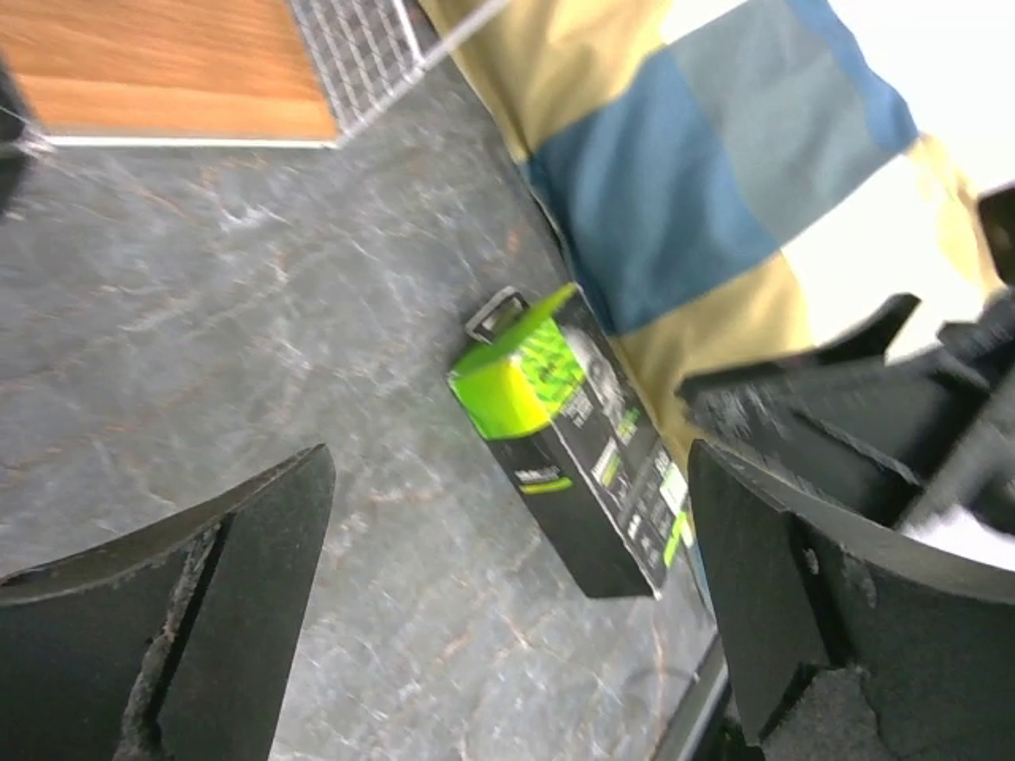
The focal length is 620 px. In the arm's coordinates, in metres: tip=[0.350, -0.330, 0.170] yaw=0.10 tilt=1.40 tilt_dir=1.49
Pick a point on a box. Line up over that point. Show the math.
Box: at (544, 392)
Going straight down, the gripper lands at: (219, 545)
Offset right in the picture ≈ 0.138 m
Offset up in the picture ≈ 0.096 m
Picture right, in the arm's axes = (cos(yaw), sin(yaw)) = (cos(0.10), sin(0.10)) = (0.995, 0.100)
Picture up, in the arm's axes = (-sin(yaw), cos(yaw)) = (-0.100, 0.995)
Move = offset right × picture right + offset up × picture up = 0.138 × (0.995, 0.100) + 0.096 × (-0.100, 0.995) = (0.128, 0.109) m
New position = tip + move = (0.350, -0.330) + (0.128, 0.109) = (0.478, -0.221) m
Distance to move = √(0.128² + 0.109²) = 0.168 m
Already lined up (within 0.02 m)? 0.168 ≥ 0.02, so no
